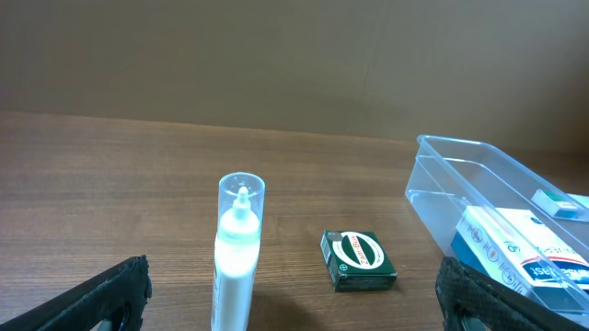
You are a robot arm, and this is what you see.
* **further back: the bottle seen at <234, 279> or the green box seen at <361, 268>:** The green box.
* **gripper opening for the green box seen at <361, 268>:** 68 mm.
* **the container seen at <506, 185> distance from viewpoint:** 429 mm.
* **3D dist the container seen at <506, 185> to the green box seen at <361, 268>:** 282 mm.
